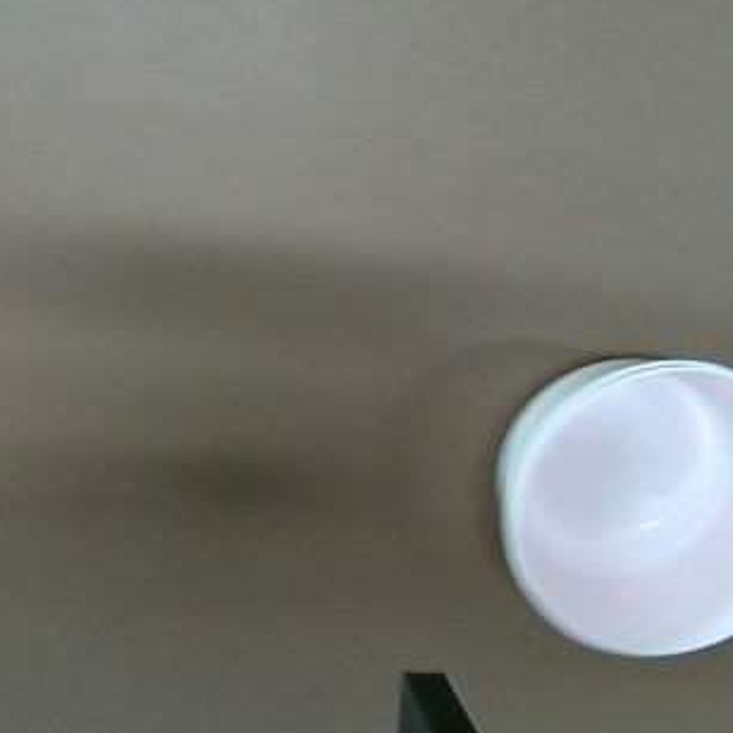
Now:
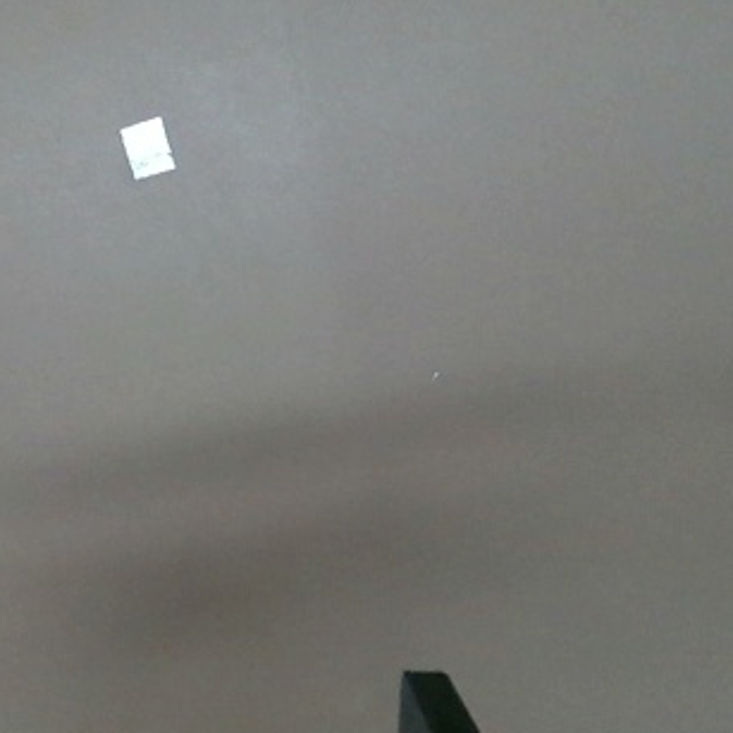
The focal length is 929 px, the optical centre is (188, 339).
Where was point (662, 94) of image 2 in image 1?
[268, 133]
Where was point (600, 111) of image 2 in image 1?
[180, 126]
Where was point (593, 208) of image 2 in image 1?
[133, 253]
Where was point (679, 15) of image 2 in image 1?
[323, 33]
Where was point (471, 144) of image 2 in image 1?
out of view
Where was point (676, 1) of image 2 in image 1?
[326, 11]
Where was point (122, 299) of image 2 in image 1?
out of view
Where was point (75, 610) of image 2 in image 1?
out of view
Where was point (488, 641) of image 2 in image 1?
out of view
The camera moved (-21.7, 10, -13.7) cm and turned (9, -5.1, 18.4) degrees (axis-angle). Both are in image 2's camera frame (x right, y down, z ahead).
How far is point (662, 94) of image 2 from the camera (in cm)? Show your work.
Match in image 1: (268, 133)
Lens distortion: small
With the camera's turn undone = (268, 133) rotated by (-9, 5.1, -18.4) degrees = (303, 251)
Shift in x = 303 - 662 = -359 px
Pixels from centre = 303 - 188 = 115 px
Depth = (focal length · move right - pixels from centre · move ahead) / shift = (929 · (-21.7) - 115 · (-13.7)) / (-359) = (-20159.3 - (-1575.5)) / (-359) = -18583.8 / (-359) = 51.8 cm
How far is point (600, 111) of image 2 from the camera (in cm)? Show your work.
Match in image 1: (180, 126)
Lens distortion: small
With the camera's turn undone = (180, 126) rotated by (-9, 5.1, -18.4) degrees = (218, 273)
Shift in x = 218 - 600 = -382 px
Pixels from centre = 218 - 188 = 30 px
Depth = (focal length · move right - pixels from centre · move ahead) / shift = (929 · (-21.7) - 30 · (-13.7)) / (-382) = (-20159.3 - (-411)) / (-382) = -19748.3 / (-382) = 51.7 cm
